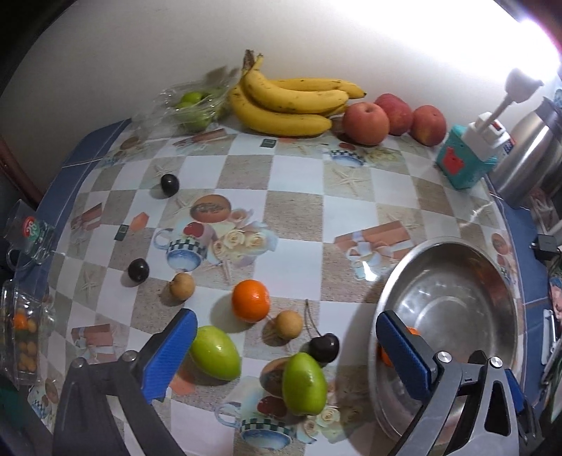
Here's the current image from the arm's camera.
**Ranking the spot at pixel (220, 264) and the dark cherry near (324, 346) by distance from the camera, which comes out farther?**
The farther one is the spot at pixel (220, 264).

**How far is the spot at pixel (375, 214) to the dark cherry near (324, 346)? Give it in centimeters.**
Around 16.0 centimeters, point to point.

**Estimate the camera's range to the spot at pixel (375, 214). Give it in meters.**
It's about 0.238 meters away.

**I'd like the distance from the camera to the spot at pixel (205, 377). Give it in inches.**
I'd estimate 6.5 inches.

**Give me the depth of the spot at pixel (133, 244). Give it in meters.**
Around 0.224 meters.

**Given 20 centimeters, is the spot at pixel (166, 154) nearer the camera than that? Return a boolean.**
false

